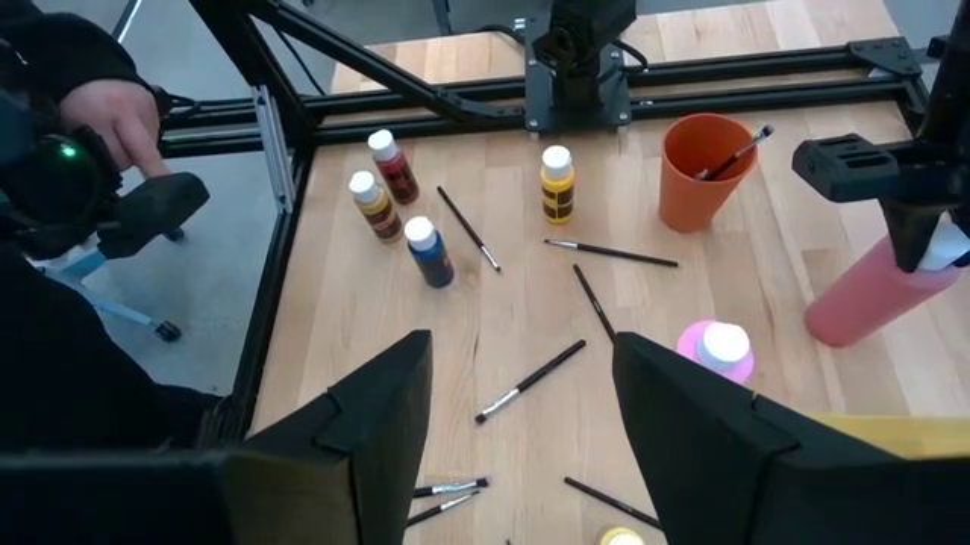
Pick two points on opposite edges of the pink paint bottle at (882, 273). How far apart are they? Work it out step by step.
Actual span ≈ 5.3 cm
Edges: (868, 250), (904, 310)
Span in pixels = √((904 - 868)² + (310 - 250)²) = 70 px
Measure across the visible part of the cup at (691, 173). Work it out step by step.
Actual span ≈ 11.4 cm
Edges: (659, 216), (731, 120)
Span in pixels = √((731 - 659)² + (216 - 120)²) = 120 px
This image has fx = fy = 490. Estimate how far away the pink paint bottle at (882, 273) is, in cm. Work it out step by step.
Distance = focal length · actual span / span in pixels = 490 · 5.3 / 70 = 37.1 cm
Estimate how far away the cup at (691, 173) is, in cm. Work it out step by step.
Distance = focal length · actual span / span in pixels = 490 · 11.4 / 120 = 46.5 cm
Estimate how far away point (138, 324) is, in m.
1.595
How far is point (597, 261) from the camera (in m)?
0.529
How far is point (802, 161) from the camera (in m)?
0.306
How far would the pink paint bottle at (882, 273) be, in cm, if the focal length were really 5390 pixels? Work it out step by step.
Distance = focal length · actual span / span in pixels = 5390 · 5.3 / 70 = 408.1 cm
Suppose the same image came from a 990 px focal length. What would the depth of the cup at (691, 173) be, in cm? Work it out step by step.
Distance = focal length · actual span / span in pixels = 990 · 11.4 / 120 = 94.0 cm
